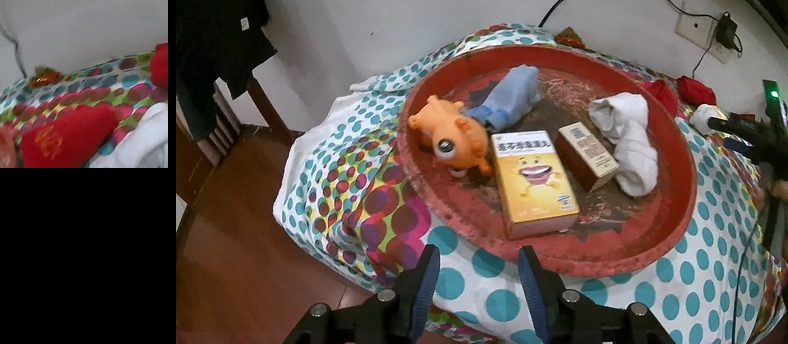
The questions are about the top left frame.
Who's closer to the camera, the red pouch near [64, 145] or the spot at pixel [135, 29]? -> The red pouch near [64, 145]
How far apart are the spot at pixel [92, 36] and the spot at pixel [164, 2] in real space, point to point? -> 12.3 cm
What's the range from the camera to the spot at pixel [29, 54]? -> 38.7 cm
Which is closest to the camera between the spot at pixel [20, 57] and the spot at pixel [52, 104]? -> The spot at pixel [52, 104]
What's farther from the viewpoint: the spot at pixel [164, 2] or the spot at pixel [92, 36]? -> The spot at pixel [92, 36]
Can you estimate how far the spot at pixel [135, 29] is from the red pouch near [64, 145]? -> 19.2 cm
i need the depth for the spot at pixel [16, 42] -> 37.8 cm
